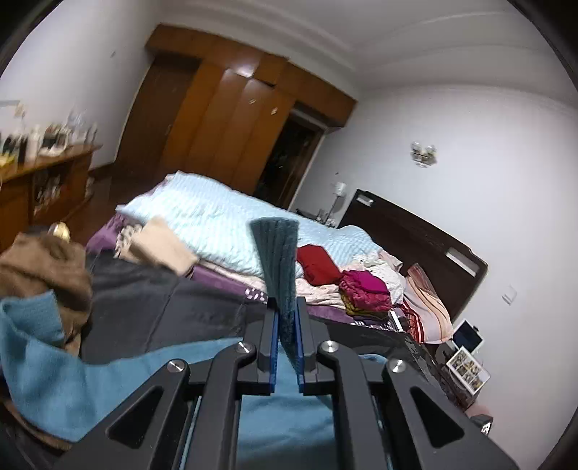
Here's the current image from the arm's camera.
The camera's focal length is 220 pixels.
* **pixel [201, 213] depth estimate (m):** 1.09
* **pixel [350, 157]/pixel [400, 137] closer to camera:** pixel [400, 137]
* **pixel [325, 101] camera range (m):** 2.62
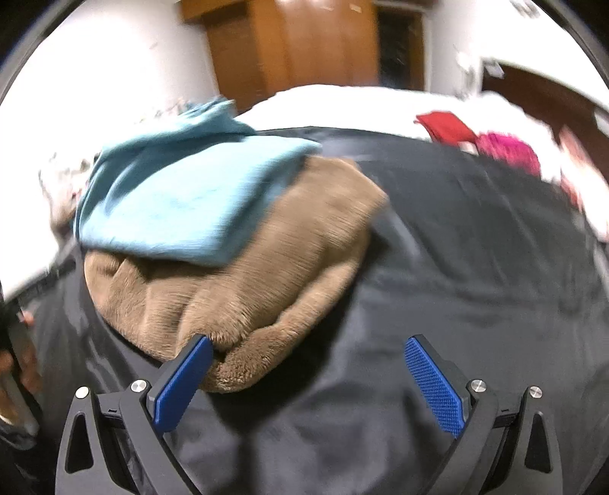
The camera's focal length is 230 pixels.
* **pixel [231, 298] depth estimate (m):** 0.12
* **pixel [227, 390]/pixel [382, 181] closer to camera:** pixel [227, 390]
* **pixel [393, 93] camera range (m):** 1.26
